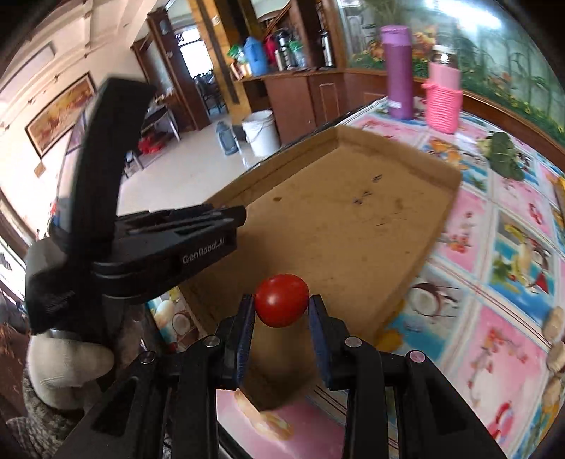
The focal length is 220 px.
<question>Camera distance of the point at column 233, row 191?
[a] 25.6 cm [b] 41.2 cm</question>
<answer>[a] 25.6 cm</answer>
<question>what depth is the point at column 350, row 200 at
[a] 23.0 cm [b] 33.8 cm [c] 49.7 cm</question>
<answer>[a] 23.0 cm</answer>
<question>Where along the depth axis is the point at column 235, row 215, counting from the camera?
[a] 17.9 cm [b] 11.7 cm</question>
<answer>[a] 17.9 cm</answer>
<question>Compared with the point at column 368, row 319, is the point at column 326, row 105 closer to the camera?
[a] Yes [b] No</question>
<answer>[b] No</answer>
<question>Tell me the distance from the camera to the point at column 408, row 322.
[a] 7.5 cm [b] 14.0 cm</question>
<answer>[b] 14.0 cm</answer>
